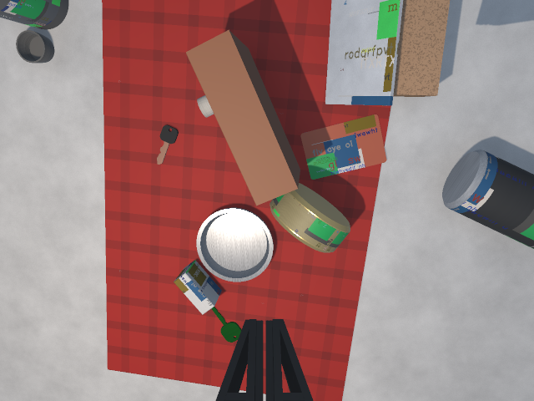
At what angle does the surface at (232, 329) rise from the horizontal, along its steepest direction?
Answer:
around 0°
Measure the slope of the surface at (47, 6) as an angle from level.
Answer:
around 90°
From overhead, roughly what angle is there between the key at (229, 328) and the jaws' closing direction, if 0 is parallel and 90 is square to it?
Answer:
around 56°
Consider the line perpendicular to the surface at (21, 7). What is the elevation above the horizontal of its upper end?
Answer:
around 0°
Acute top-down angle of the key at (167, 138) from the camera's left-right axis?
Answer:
around 66°
